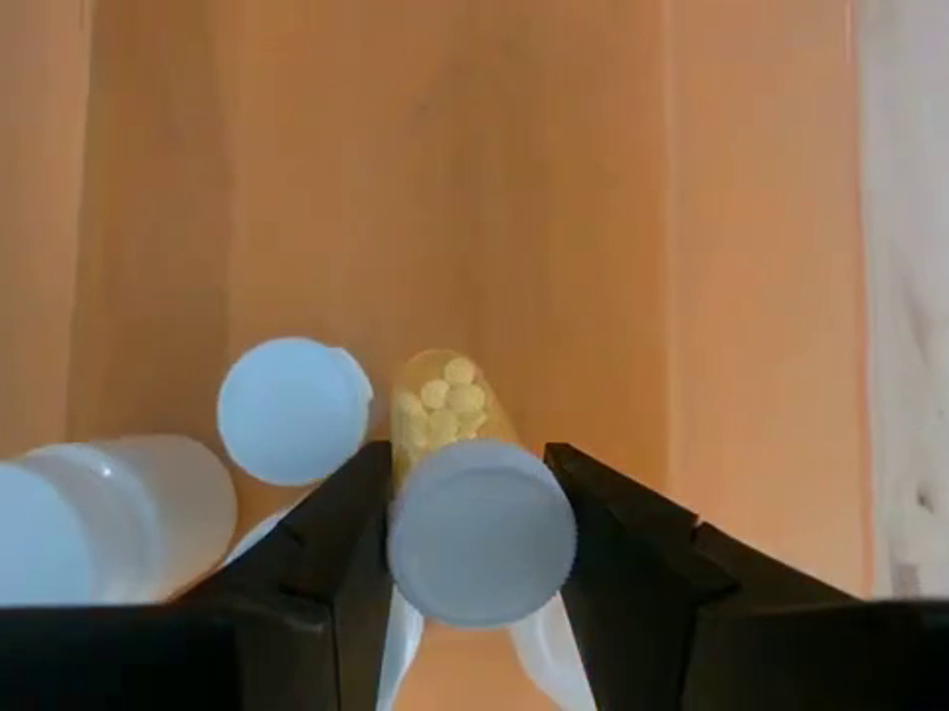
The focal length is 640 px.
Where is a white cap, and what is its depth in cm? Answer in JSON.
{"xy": [481, 536], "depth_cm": 8.4}
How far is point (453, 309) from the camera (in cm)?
17.6
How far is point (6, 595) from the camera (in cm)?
10.3
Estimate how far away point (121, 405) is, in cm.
17.7
